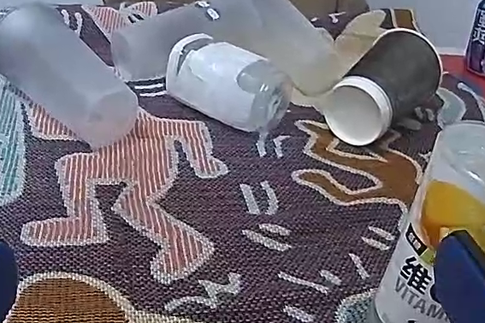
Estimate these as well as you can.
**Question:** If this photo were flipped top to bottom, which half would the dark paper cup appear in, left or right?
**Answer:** Right

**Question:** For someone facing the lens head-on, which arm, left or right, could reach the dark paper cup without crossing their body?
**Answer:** Left

